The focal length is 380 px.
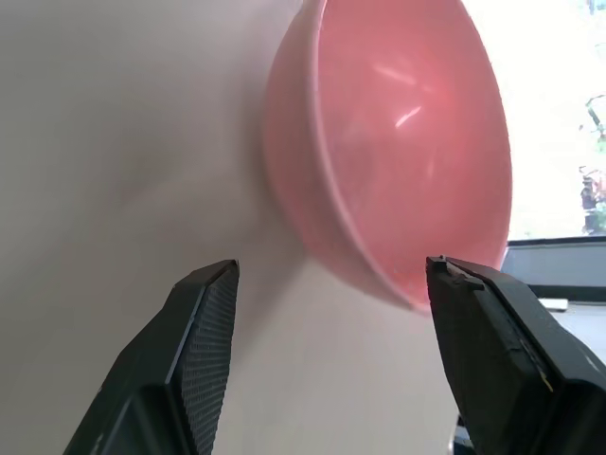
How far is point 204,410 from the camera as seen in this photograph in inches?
2.74

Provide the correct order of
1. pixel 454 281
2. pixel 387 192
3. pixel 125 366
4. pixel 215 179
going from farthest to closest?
pixel 387 192 > pixel 215 179 > pixel 454 281 > pixel 125 366

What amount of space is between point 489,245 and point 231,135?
0.13m

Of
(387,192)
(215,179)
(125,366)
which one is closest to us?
(125,366)

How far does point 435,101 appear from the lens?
195 millimetres

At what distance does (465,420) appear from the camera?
7.3cm

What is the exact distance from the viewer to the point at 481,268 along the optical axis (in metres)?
0.08

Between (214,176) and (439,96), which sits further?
(439,96)

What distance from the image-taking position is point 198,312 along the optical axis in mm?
71

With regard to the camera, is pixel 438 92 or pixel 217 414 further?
pixel 438 92

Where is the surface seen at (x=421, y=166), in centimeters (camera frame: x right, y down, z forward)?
(6.5, -3.3, 19.5)

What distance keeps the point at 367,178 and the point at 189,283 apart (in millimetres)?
125

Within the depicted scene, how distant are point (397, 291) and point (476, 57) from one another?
0.472ft

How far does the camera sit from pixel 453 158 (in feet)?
0.65

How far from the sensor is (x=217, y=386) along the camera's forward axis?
78 millimetres

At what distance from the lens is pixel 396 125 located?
0.19 m

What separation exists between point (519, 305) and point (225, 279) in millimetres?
62

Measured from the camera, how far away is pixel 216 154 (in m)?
0.13

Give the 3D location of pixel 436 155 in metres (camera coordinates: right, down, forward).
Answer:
(0.074, -0.038, 0.197)

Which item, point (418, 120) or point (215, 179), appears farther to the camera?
point (418, 120)

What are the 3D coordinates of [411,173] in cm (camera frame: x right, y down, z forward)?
(5.9, -2.8, 19.4)

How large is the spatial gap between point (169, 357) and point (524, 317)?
0.199 ft
